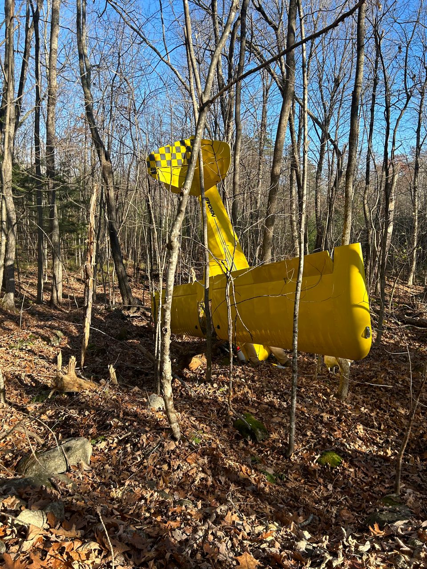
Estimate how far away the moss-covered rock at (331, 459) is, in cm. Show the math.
Edges: (316, 461), (342, 461)
Actual size ≈ 35.2 cm
Apparent size = 342 − 316 = 26 px
Focal length ≈ 350 px
Depth = focal length × actual size ÷ apparent size = 350 × 35.2 ÷ 26 = 473.8 cm
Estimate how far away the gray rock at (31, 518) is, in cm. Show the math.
Edges: (16, 516), (46, 521)
Actual size ≈ 24.6 cm
Apparent size = √((46 − 16)² + (521 − 516)²) = 30 px
Depth = focal length × actual size ÷ apparent size = 350 × 24.6 ÷ 30 = 287.0 cm
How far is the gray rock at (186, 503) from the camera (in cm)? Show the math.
Edges: (178, 503), (193, 503)
Actual size ≈ 15.9 cm
Apparent size = 193 − 178 = 15 px
Depth = focal length × actual size ÷ apparent size = 350 × 15.9 ÷ 15 = 371.0 cm
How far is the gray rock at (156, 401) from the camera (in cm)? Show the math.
Edges: (146, 402), (164, 402)
Actual size ≈ 28.8 cm
Apparent size = 164 − 146 = 18 px
Depth = focal length × actual size ÷ apparent size = 350 × 28.8 ÷ 18 = 560.0 cm
